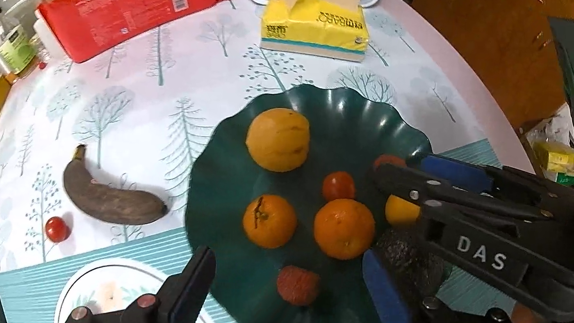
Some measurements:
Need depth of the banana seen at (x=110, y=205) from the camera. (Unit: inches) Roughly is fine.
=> 7
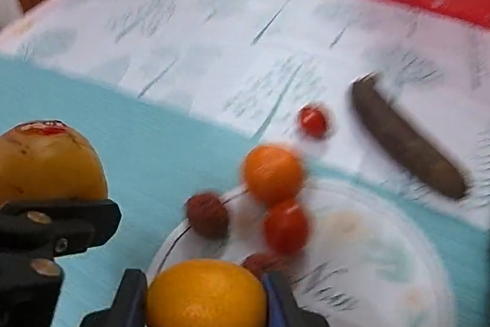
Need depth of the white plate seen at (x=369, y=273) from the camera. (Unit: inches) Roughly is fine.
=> 9
